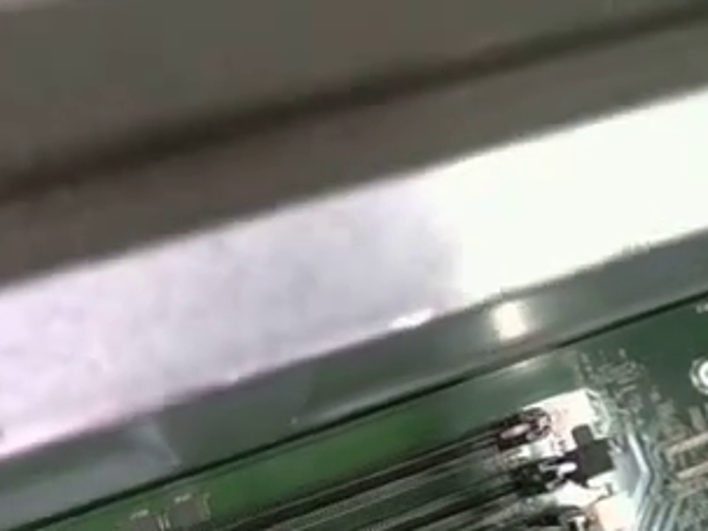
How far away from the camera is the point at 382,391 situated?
0.183 m

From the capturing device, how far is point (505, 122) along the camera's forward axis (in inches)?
1.70

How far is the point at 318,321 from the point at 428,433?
0.154m

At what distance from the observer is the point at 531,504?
0.609 ft

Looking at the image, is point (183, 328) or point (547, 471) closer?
point (183, 328)

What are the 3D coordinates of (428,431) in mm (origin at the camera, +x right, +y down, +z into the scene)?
(15, 34, 189)

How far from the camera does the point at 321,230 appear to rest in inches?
1.60

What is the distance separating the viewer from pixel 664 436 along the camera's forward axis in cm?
19.7

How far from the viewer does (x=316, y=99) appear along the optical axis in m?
0.042

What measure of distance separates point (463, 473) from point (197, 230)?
15.6 cm

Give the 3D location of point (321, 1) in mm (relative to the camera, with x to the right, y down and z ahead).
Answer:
(-1, -12, 42)

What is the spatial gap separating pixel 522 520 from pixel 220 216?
0.524 feet

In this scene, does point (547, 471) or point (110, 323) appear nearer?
point (110, 323)

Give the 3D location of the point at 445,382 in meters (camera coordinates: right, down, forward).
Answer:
(0.019, 0.024, 0.191)

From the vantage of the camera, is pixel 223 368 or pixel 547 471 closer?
pixel 223 368

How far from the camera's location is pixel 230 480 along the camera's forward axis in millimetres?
182

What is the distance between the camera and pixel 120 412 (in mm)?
38

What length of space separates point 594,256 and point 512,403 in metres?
0.155

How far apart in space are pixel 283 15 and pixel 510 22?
1.1 cm

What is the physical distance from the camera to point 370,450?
0.613ft
